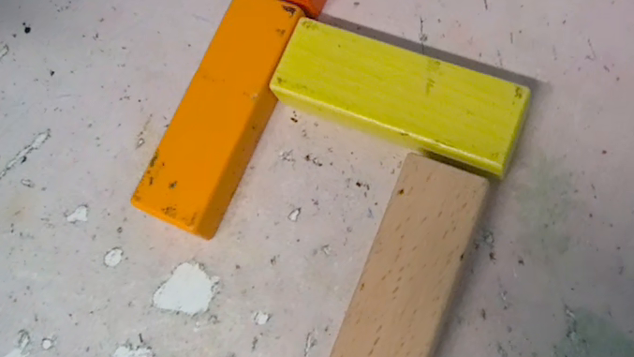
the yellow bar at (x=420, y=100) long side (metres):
0.090
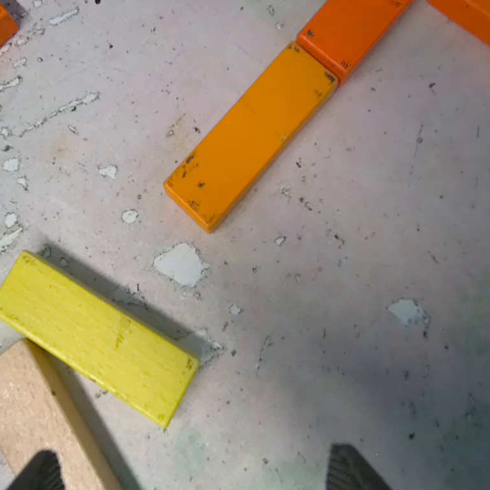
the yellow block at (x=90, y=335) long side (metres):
0.089
